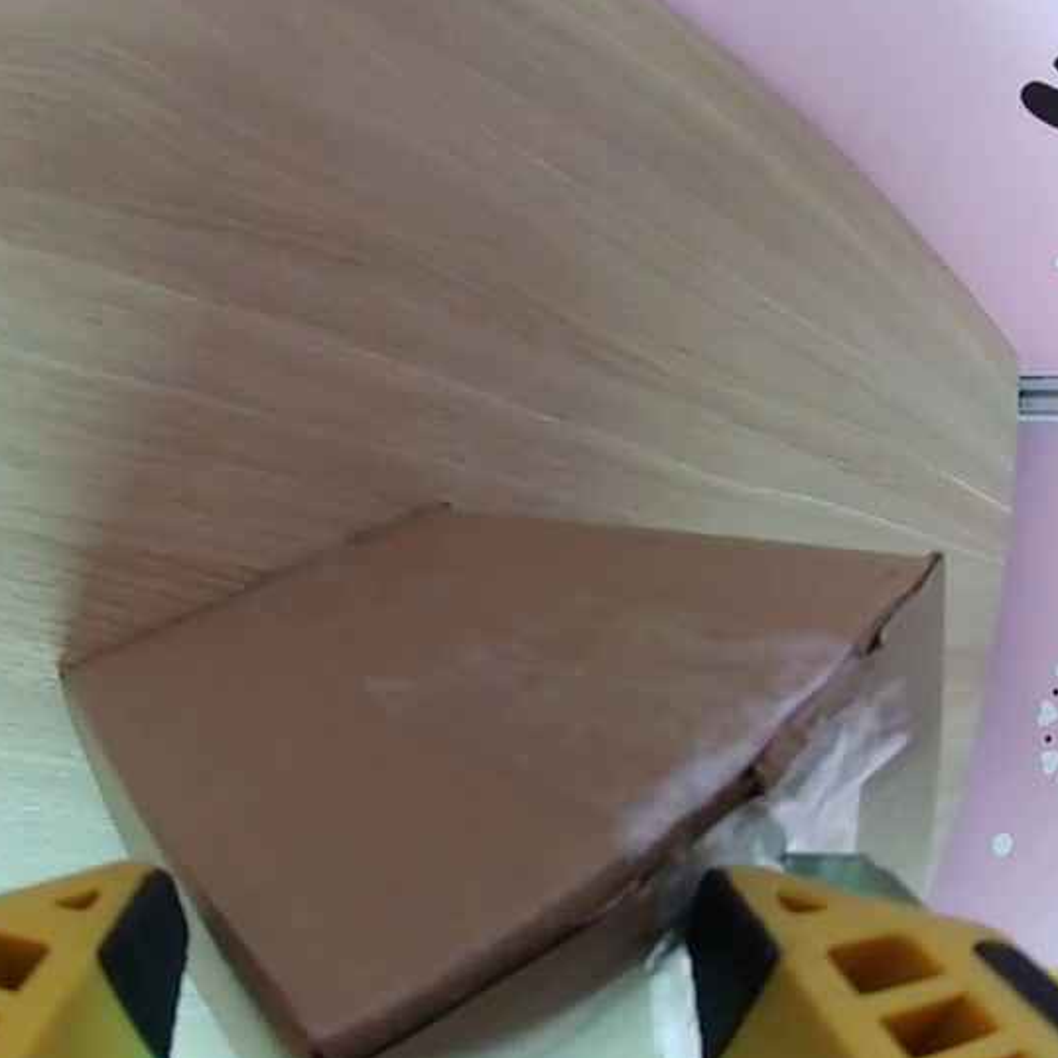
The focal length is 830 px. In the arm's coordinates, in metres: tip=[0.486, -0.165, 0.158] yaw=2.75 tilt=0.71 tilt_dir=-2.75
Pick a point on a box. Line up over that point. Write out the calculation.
Box: pixel (458, 757)
Going straight down, the gripper lands at: (447, 904)
Gap right in the picture ~ 0.012 m
Gap up in the picture ~ 0.013 m
Picture right, in the arm's axes = (cos(yaw), sin(yaw)) = (cos(2.75), sin(2.75)) = (-0.924, 0.382)
Picture up, in the arm's axes = (-sin(yaw), cos(yaw)) = (-0.382, -0.924)
Move = gap right * picture right + gap up * picture up = 0.012 * (-0.924, 0.382) + 0.013 * (-0.382, -0.924) = (-0.016, -0.007) m
New position = tip + move = (0.486, -0.165) + (-0.016, -0.007) = (0.470, -0.172) m
Length of the move = sqrt((-0.016)**2 + (-0.007)**2) = 0.017 m
Lined up to begin with (within 0.02 m)? 0.017 < 0.02, so yes
